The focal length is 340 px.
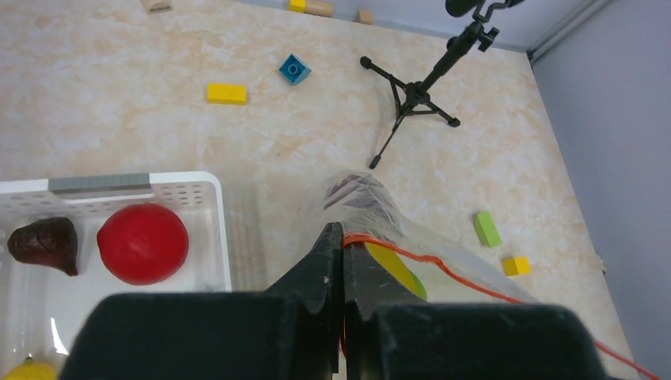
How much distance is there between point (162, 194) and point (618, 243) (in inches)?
29.58

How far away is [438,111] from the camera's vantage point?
0.54 metres

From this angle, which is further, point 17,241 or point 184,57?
point 184,57

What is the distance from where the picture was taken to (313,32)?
564 mm

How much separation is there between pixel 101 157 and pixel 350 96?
34.8 centimetres

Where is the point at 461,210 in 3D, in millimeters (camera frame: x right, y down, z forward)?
(190, 33, 538)

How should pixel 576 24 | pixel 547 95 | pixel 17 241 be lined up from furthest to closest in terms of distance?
pixel 547 95
pixel 576 24
pixel 17 241

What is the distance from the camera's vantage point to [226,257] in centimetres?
32.4

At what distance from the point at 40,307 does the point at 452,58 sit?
523mm

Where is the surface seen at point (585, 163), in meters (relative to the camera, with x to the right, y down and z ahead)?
(0.488, -0.053, 0.677)

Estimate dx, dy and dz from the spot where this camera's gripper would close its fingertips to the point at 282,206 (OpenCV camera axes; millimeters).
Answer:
(-77, 2, 297)

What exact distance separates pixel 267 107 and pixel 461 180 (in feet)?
1.08

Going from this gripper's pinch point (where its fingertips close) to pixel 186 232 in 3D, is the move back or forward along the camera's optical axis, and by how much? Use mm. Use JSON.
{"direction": "forward", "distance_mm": 208}

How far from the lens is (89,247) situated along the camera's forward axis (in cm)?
36.0

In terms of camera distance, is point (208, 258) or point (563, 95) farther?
point (563, 95)

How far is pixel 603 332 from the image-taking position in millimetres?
547

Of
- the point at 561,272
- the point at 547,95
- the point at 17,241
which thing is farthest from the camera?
the point at 547,95

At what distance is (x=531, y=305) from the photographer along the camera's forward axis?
3.3cm

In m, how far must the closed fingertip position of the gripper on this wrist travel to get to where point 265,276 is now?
0.29

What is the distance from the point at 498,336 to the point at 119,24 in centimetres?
58.4

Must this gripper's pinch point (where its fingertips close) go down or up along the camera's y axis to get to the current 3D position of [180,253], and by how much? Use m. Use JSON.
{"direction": "down", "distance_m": 0.045}

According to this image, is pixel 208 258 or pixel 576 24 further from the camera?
pixel 576 24

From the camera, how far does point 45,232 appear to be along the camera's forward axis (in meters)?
0.32

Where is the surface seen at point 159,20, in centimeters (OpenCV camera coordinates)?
(-25.8, -24.1, 48.1)

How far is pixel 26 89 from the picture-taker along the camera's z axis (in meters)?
0.40

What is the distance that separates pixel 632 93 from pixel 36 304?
904 mm

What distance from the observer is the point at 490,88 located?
2.170 feet
